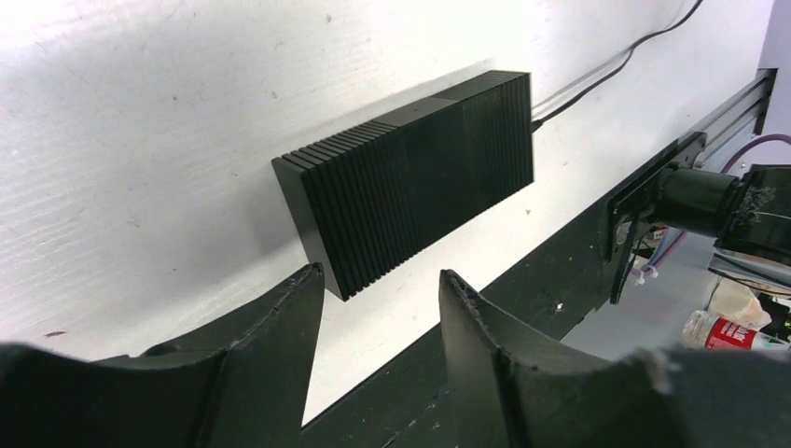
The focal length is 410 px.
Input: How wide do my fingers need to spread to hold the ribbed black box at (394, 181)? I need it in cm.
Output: 6.7 centimetres
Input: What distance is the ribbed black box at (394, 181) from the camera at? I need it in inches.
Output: 7.2 inches
